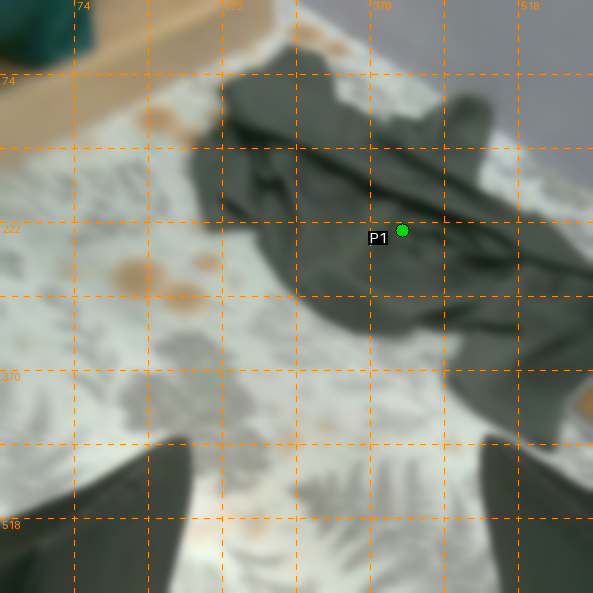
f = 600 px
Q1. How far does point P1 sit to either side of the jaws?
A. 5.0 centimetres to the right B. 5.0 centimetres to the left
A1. A

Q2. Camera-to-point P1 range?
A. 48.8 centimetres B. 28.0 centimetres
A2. A

